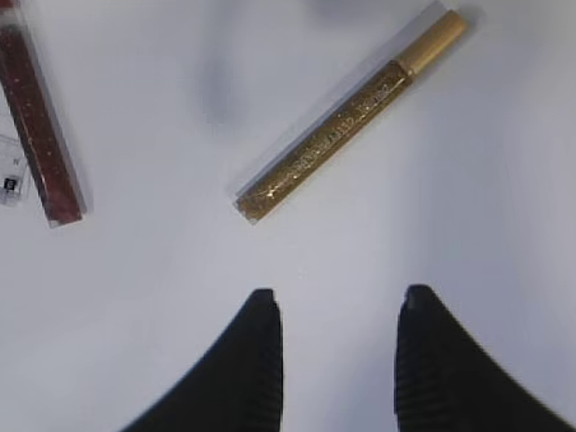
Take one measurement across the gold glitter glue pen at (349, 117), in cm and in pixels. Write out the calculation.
Physical size ≈ 13.1 cm
Edge pixels: (242, 213), (462, 18)
Size in pixels = √((462 - 242)² + (213 - 18)²) = 294 px
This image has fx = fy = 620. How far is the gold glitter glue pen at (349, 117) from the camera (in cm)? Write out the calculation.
Depth = focal length · physical size / size in pixels = 620 · 13.1 / 294 = 27.6 cm
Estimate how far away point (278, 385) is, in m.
0.111
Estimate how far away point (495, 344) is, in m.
0.309
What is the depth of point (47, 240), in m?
0.302
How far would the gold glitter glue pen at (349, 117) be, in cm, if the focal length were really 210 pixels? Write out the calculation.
Depth = focal length · physical size / size in pixels = 210 · 13.1 / 294 = 9.4 cm
